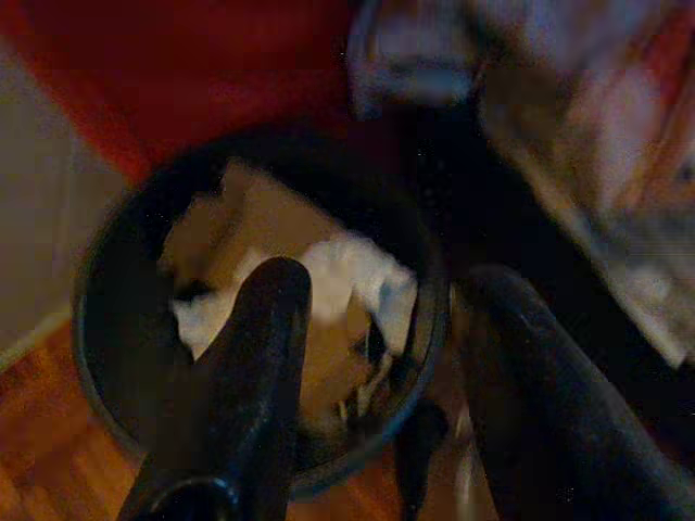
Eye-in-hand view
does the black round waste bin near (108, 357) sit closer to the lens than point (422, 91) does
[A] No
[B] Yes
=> B
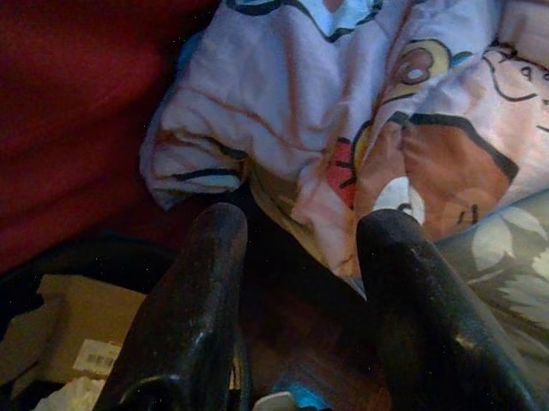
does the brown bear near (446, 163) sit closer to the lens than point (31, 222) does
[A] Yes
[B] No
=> A
